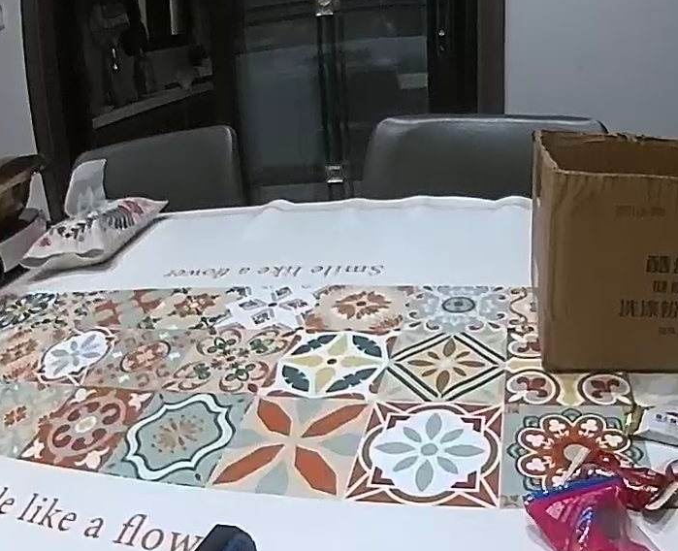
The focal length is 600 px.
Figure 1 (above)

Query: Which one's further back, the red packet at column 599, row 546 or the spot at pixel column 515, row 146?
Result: When the red packet at column 599, row 546 and the spot at pixel column 515, row 146 are compared by camera distance, the farther is the spot at pixel column 515, row 146.
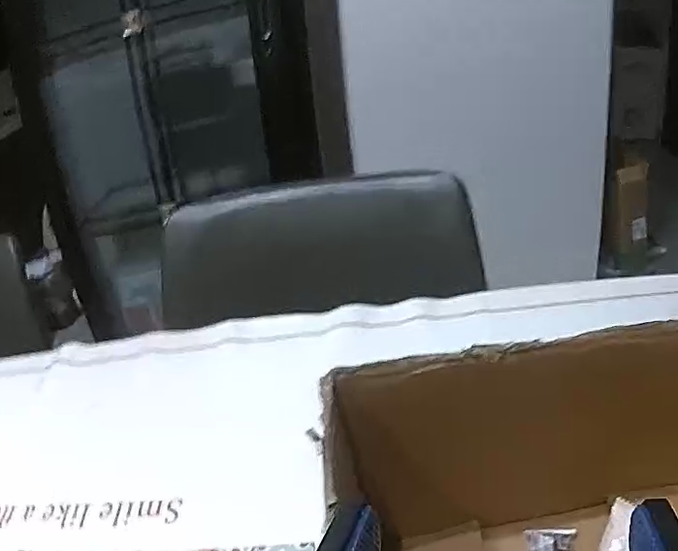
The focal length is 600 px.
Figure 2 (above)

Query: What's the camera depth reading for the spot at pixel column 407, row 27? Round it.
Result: The image puts the spot at pixel column 407, row 27 at a depth of 1.2 m.
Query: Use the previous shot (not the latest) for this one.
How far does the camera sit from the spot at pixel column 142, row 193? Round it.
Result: The spot at pixel column 142, row 193 appears at a camera distance of 1.1 m.
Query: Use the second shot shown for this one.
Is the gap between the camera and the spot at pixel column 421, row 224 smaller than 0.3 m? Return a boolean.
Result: False
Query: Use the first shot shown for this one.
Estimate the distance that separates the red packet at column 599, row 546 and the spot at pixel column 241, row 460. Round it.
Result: Between the red packet at column 599, row 546 and the spot at pixel column 241, row 460, the distance is 0.2 m.
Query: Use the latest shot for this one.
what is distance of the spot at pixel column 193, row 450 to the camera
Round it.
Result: The depth at the spot at pixel column 193, row 450 is 0.5 m.
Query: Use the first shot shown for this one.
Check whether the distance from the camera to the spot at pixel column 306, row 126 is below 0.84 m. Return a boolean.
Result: False
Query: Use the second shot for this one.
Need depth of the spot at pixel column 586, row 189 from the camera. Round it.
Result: The spot at pixel column 586, row 189 is at a depth of 1.4 m.
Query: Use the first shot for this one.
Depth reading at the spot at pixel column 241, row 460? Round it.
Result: The depth of the spot at pixel column 241, row 460 is 0.4 m.
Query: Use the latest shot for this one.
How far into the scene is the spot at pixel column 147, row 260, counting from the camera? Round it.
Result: Seen from the camera, the spot at pixel column 147, row 260 lies at a depth of 1.7 m.
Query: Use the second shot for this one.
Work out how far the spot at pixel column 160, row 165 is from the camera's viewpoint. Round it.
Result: The camera sees the spot at pixel column 160, row 165 at a depth of 1.5 m.
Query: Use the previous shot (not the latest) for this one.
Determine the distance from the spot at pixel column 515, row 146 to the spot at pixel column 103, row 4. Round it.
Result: The direct distance between the spot at pixel column 515, row 146 and the spot at pixel column 103, row 4 works out to 2.8 m.
